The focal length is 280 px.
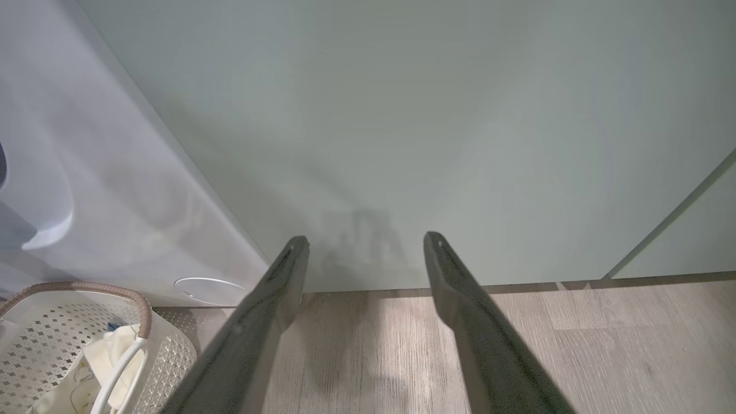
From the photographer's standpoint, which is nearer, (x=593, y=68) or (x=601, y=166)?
(x=593, y=68)

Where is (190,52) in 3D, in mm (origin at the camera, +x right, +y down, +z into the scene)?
(-94, -84, 147)

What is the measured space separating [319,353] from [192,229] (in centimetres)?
27.2

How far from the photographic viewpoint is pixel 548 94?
0.542 ft

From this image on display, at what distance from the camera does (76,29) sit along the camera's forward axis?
0.14m

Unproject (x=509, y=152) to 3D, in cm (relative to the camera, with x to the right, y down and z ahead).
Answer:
(10.3, -4.0, 20.0)

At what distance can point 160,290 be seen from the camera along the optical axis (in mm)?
407

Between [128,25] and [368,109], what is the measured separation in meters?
0.13

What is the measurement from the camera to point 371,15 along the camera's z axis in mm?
134

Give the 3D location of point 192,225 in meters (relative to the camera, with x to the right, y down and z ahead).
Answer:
(-0.171, 0.017, 0.274)

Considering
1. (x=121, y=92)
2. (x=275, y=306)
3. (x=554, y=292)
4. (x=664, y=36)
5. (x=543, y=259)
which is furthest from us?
(x=554, y=292)

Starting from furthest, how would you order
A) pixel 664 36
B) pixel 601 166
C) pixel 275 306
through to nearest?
pixel 601 166 → pixel 664 36 → pixel 275 306

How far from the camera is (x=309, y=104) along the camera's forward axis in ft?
0.56

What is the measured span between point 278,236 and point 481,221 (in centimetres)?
20.0

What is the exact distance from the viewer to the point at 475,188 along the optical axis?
9.03 inches

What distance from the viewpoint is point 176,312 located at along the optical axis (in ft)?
1.60

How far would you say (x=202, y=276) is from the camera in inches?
14.35

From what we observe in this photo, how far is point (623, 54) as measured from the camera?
5.72 inches

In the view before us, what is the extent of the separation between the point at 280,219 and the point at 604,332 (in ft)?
1.60

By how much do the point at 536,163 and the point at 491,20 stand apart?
0.377ft

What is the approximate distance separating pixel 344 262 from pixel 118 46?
0.861 feet

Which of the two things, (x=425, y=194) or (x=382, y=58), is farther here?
(x=425, y=194)

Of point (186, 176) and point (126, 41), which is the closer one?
point (126, 41)
